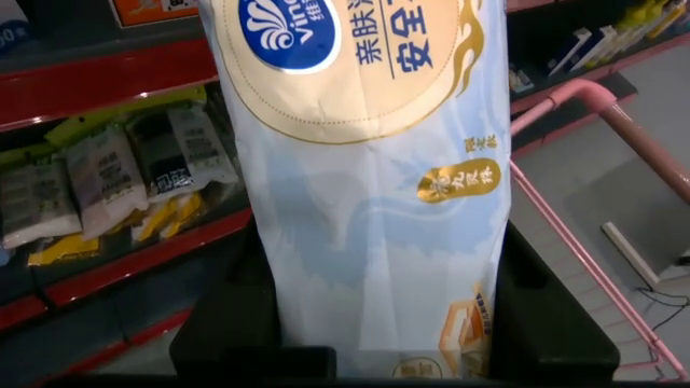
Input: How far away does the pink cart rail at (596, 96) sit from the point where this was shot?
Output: Looks like 47.2 centimetres.
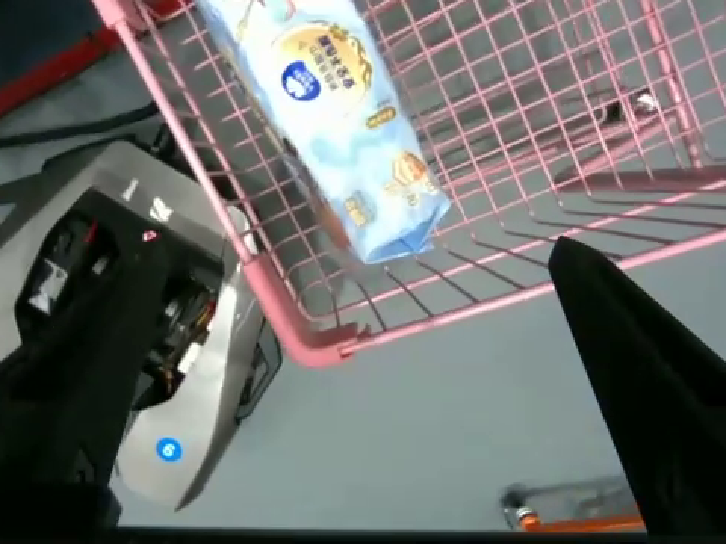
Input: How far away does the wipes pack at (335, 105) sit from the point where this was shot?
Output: Looks like 29.6 centimetres.
